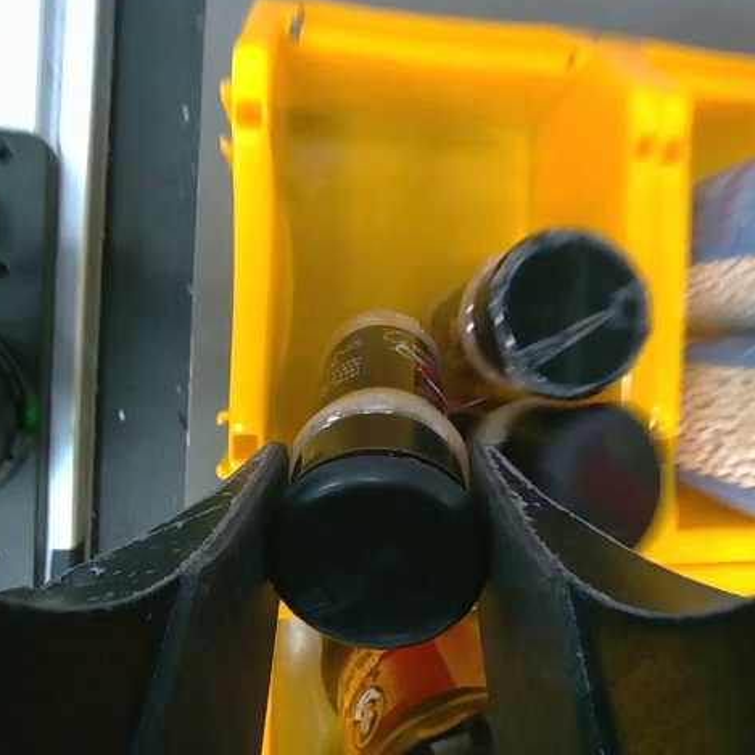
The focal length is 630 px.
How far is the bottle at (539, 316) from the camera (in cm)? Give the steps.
Real size ~ 3.7 cm
Edges: (518, 245), (565, 398)
Size in the image = sqrt((565 - 518)**2 + (398 - 245)**2) = 160 px
Depth = focal length * real size / size in the image = 630 * 3.7 / 160 = 14.6 cm
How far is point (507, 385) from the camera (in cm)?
15.0
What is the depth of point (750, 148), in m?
0.26
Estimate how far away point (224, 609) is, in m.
0.09
